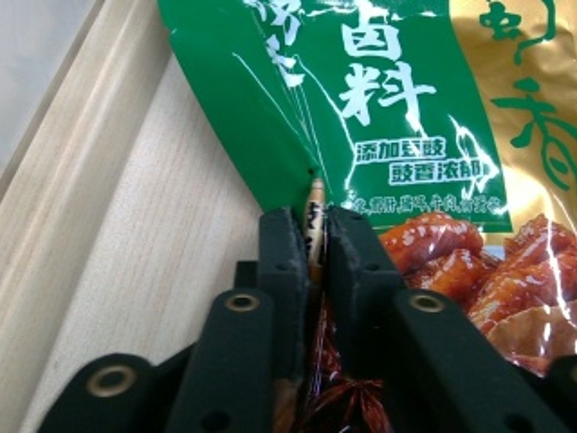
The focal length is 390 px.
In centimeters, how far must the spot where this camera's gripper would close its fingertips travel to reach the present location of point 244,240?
1.9

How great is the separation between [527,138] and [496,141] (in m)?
0.011

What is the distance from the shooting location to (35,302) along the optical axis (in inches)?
4.12

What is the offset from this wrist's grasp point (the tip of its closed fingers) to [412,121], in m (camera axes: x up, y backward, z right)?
(0.036, -0.004, 0.031)

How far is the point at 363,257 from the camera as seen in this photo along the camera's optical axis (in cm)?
7.6

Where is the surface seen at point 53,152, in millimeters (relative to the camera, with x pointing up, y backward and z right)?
(20, -119, -73)

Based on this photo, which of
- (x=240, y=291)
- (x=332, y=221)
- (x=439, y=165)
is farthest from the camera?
(x=439, y=165)

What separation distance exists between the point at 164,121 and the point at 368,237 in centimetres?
7.9

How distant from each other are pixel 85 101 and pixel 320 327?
0.337 feet

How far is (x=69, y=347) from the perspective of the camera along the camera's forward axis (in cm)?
10.2

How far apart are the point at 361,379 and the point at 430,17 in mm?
121

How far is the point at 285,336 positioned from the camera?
76 mm

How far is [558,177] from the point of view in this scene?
119 mm

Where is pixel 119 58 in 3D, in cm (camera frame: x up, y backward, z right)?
(5.4, -13.2, -5.8)

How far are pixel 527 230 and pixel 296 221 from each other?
0.214ft

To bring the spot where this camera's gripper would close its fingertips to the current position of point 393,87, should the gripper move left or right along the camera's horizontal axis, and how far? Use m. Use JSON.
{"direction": "right", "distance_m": 0.027}

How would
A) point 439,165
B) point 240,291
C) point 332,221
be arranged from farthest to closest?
point 439,165 → point 332,221 → point 240,291

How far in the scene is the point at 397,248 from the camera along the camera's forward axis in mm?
98

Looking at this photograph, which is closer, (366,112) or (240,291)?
(240,291)

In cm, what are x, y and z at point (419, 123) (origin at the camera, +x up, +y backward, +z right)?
(2.8, -11.7, 3.9)

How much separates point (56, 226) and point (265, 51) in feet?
0.254

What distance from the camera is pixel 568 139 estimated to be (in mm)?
124

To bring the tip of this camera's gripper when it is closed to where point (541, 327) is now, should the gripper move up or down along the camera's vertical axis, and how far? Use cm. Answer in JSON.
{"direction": "down", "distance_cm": 1.9}

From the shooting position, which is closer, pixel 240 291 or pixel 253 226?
pixel 240 291

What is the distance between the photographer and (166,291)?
0.357 ft

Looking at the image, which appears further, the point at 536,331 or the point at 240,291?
the point at 536,331

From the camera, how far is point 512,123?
0.122 meters
